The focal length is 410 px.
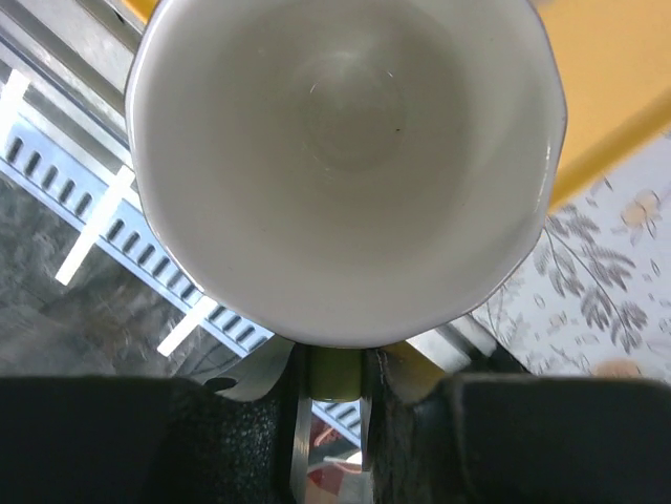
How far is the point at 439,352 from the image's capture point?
247 millimetres

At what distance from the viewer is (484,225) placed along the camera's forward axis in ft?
0.28

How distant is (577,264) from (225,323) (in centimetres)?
20.3

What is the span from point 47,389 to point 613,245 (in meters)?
0.23

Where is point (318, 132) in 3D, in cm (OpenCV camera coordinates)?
(-0.5, -3.0, 9.9)

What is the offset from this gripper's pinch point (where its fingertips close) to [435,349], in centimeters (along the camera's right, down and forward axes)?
(5.9, 3.7, 9.8)

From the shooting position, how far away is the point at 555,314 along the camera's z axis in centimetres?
22.5

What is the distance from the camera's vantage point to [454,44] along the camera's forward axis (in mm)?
77

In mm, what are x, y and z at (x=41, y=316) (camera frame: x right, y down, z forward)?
(-203, 41, 277)

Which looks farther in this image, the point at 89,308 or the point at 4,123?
the point at 89,308

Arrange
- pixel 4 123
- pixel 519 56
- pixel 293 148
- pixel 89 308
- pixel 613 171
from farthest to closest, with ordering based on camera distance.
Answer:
pixel 89 308 > pixel 4 123 > pixel 613 171 > pixel 293 148 > pixel 519 56

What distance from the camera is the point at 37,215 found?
24.0 cm

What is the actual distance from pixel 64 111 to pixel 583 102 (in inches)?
9.77

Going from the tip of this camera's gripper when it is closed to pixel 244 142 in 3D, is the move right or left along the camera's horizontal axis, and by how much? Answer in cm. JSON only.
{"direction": "left", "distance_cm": 2.0}

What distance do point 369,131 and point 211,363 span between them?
0.22 metres

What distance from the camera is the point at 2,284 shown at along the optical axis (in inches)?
10.55

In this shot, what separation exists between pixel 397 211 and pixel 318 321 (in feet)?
0.10

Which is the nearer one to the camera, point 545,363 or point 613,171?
point 613,171

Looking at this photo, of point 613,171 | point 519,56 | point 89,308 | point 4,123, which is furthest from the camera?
point 89,308

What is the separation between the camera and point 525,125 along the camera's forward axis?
78mm

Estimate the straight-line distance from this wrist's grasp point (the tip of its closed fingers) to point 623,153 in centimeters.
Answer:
13.9

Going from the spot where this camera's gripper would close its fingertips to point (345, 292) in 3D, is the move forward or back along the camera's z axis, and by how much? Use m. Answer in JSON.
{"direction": "back", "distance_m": 0.062}

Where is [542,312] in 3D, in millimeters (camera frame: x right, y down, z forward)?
(112, 31, 225)

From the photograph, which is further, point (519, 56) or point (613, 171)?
point (613, 171)

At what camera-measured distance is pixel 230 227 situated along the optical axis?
0.282 feet

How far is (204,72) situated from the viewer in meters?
0.08

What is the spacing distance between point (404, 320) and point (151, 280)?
0.21 m
